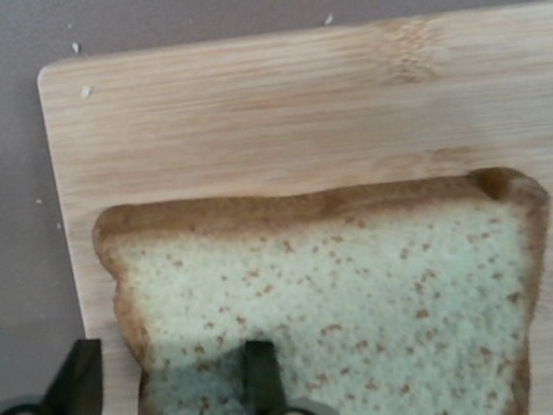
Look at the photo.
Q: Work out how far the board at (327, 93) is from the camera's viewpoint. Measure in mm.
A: Approximately 158 millimetres
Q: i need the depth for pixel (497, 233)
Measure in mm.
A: Approximately 156 millimetres
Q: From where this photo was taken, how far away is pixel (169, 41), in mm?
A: Approximately 162 millimetres
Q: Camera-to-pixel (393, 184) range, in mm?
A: Approximately 164 millimetres
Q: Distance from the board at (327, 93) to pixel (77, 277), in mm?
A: Approximately 92 millimetres
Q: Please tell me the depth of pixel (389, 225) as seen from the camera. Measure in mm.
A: Approximately 154 millimetres
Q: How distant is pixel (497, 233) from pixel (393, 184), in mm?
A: Approximately 29 millimetres
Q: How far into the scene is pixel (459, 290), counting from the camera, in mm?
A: Approximately 159 millimetres
